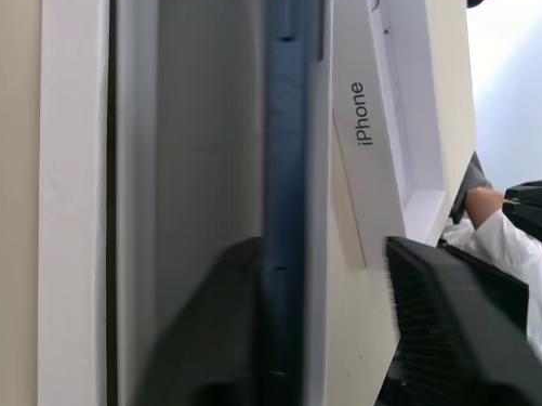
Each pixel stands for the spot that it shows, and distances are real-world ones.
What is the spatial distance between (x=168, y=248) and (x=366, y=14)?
136 mm

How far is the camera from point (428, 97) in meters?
0.275

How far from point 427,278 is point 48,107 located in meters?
0.079

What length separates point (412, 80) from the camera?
0.890 ft

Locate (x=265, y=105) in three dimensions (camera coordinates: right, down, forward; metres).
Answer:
(-0.001, -0.017, 0.077)

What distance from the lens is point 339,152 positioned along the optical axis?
21.1cm

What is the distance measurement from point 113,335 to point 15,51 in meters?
0.060

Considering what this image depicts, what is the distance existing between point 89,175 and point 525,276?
3.407 ft

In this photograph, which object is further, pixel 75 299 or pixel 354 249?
pixel 354 249

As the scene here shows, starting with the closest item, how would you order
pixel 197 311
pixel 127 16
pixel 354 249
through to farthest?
pixel 197 311
pixel 127 16
pixel 354 249

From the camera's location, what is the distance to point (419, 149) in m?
0.296

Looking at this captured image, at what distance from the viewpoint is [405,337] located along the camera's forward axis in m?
0.081

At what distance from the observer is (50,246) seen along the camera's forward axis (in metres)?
0.086

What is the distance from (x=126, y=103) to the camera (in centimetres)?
9.1

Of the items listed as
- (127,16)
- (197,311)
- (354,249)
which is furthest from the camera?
(354,249)

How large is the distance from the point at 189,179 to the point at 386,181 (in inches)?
5.25

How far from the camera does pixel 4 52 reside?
0.084 metres

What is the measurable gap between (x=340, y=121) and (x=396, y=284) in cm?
12.9

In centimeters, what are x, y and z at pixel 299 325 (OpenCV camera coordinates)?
(0.5, 2.1, 7.3)

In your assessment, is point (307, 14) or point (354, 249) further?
point (354, 249)

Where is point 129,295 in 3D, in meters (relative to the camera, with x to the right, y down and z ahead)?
(-0.031, 0.020, 0.093)

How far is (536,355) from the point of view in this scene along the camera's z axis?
5.9 cm

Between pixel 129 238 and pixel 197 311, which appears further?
pixel 129 238
